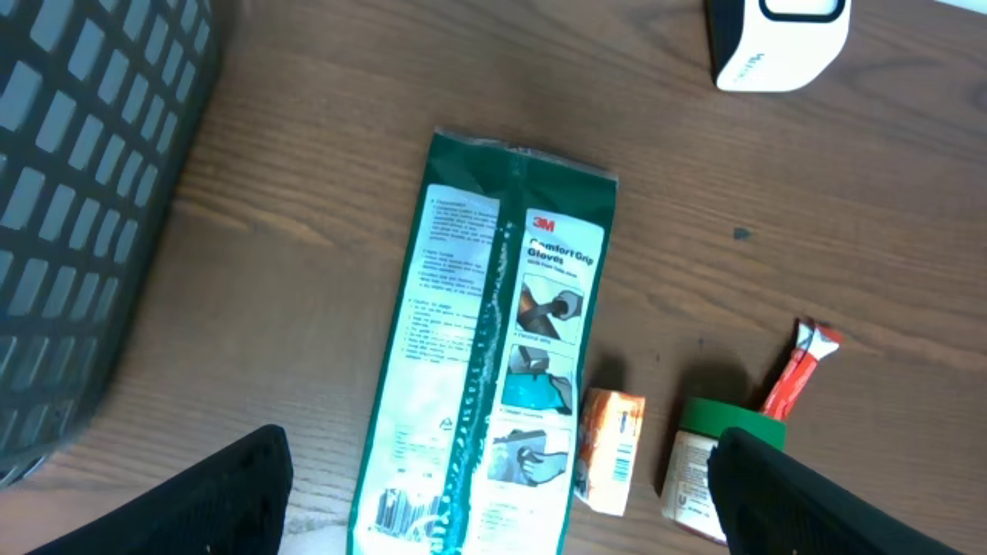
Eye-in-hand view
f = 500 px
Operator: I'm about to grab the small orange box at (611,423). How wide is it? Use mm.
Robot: I'd estimate 36 millimetres.
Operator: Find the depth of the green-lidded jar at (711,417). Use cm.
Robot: 34.7 centimetres, roughly.
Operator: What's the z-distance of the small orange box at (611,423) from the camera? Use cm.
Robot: 32.1 centimetres or so.
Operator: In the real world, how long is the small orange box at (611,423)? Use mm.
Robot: About 75 millimetres.
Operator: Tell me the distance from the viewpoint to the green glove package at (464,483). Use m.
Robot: 0.311 metres or so.
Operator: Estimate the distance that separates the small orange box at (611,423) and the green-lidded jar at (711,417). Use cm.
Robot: approx 8.0 centimetres
